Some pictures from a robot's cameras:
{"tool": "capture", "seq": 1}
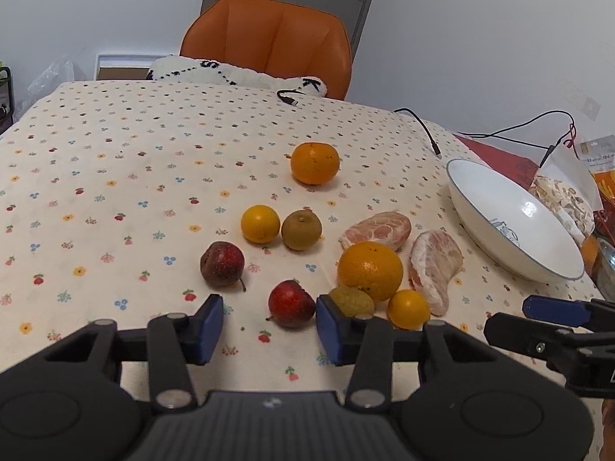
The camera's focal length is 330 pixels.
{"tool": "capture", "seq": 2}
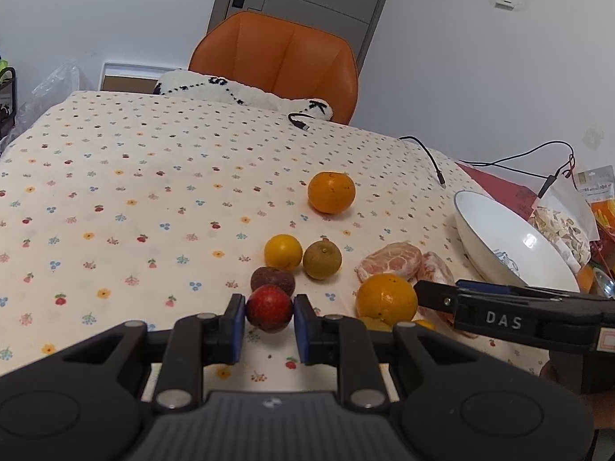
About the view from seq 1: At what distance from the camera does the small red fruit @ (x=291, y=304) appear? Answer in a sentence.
I'd say 161mm.

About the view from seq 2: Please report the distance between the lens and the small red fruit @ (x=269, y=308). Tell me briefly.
Around 147mm.

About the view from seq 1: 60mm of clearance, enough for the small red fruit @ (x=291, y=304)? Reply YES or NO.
YES

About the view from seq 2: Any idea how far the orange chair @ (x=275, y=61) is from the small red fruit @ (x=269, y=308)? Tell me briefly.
About 900mm.

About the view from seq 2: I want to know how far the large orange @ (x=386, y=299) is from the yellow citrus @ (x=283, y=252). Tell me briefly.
~72mm

